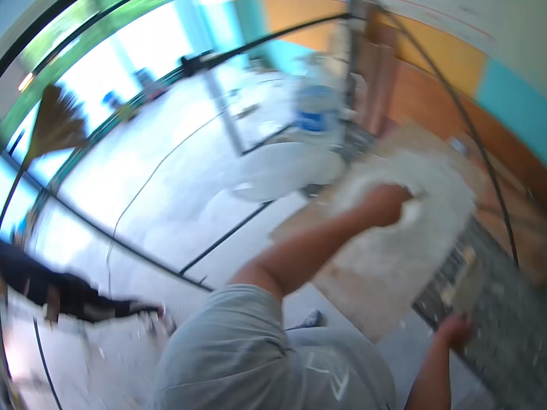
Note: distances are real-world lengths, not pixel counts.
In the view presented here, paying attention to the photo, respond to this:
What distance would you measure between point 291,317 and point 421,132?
3.780 feet

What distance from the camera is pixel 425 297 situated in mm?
508

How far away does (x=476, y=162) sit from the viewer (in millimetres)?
946

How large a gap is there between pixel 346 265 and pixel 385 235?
0.458ft

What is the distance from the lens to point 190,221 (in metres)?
1.849

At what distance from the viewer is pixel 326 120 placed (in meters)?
0.715

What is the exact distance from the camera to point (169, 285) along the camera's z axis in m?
1.516

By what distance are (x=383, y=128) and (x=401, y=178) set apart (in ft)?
3.753

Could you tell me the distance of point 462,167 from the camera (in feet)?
2.180

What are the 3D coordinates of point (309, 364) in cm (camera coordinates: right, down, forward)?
(3.4, 16.5, 20.4)

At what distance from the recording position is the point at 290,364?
193mm

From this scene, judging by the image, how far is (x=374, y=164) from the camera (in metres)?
0.745

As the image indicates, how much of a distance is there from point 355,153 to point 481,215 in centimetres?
51.5

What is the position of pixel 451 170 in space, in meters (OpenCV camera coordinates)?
(0.613, -0.130, 0.655)

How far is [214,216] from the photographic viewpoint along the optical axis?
1830 mm

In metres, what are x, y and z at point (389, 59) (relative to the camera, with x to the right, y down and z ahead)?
(0.793, -1.050, 1.318)
